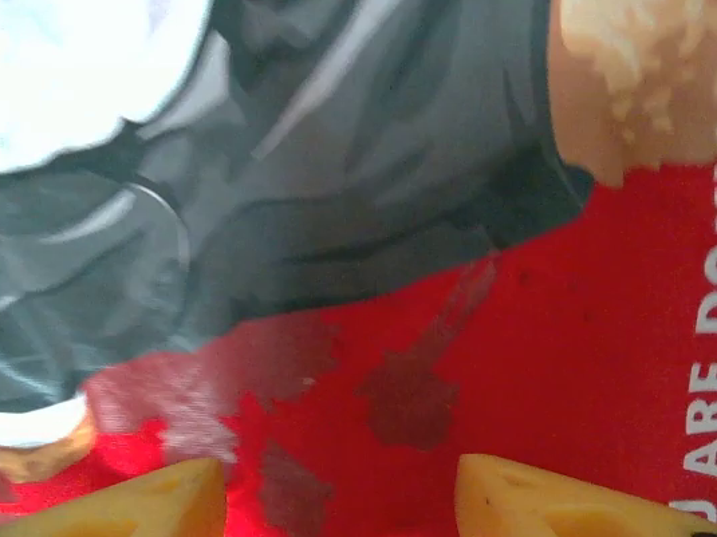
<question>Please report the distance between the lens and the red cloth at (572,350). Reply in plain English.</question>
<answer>In camera coordinates, the red cloth at (572,350) has a depth of 95 mm.</answer>
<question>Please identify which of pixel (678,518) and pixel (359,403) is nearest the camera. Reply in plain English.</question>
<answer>Pixel (678,518) and pixel (359,403) differ in depth, and the closer of them is pixel (678,518).</answer>
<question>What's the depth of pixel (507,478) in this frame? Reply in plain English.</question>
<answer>Pixel (507,478) lies at roughly 80 mm from the camera.</answer>
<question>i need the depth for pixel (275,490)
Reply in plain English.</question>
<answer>The distance from the camera to pixel (275,490) is 104 mm.</answer>
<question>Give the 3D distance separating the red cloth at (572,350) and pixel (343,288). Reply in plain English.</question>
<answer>The red cloth at (572,350) and pixel (343,288) are 43 mm apart.</answer>
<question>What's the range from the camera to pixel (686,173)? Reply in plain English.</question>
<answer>The distance between the lens and pixel (686,173) is 91 mm.</answer>
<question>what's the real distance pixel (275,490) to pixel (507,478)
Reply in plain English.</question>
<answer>Straight-line distance, pixel (275,490) to pixel (507,478): 49 mm.</answer>
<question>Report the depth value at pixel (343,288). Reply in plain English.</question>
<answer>In this image, the depth of pixel (343,288) is roughly 101 mm.</answer>
